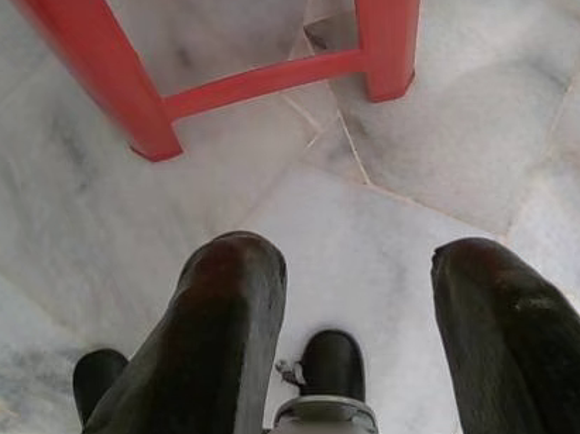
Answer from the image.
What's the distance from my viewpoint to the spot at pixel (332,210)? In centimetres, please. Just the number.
66.5
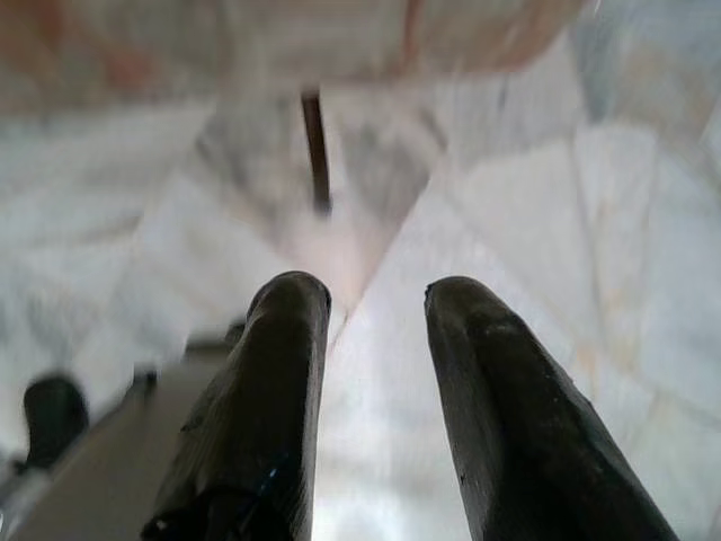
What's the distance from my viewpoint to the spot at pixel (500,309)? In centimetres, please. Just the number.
7.7
